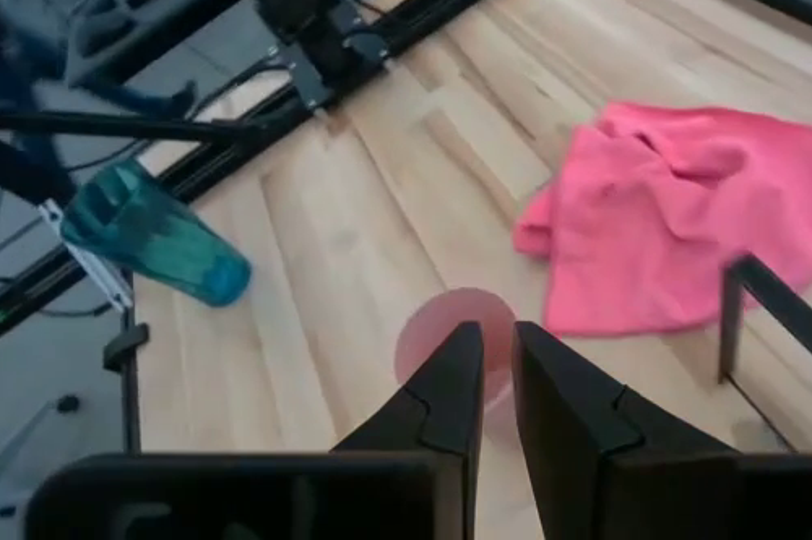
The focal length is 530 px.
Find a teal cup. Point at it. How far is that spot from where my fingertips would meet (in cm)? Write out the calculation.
Where the fingertips would meet: at (507, 343), depth: about 10.9 cm
Teal cup: at (127, 222), depth: about 45.5 cm
Ahead = object depth - fingertip depth = 45.5 - 10.9 = 34.6 cm
Right of the fingertips: about -29.7 cm
Down from the fingertips: about -4.6 cm
Straight-line distance = sqrt(ahead^2 + right^2 + down^2) = sqrt(34.6^2 + (-29.7)^2 + (-4.6)^2) = 45.8 cm
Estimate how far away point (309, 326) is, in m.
0.50
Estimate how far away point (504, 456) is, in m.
0.37
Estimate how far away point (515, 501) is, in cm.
34.7
